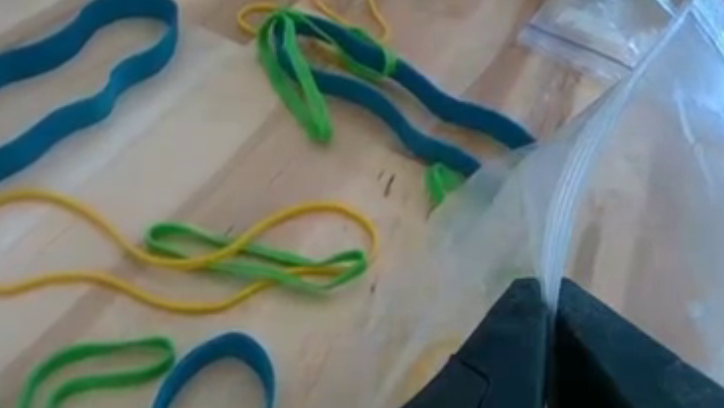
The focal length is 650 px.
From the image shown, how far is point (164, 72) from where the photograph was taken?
32.2 cm

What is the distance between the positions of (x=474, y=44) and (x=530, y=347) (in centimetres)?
32.6

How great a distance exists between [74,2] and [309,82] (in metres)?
0.129

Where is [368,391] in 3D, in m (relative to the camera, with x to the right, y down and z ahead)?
(0.003, 0.066, 0.229)

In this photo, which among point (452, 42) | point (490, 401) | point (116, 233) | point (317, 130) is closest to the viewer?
point (490, 401)

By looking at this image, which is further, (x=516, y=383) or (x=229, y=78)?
(x=229, y=78)

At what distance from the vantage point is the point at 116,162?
28.2cm

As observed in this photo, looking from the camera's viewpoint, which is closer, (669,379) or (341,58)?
(669,379)

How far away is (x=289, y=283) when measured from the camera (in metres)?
0.253

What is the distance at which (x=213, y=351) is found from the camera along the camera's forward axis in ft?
0.754

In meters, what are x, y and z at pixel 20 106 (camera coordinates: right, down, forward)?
(-0.141, -0.041, 0.295)

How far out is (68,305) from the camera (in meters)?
0.238

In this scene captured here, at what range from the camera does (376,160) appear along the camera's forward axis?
0.997ft

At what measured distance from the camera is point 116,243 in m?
0.257

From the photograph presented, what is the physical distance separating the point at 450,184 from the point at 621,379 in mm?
234

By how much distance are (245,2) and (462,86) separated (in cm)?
12.8

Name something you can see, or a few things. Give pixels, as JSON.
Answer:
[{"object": "clear plastic bag", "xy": [661, 176]}]

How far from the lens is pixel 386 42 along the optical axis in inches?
14.40
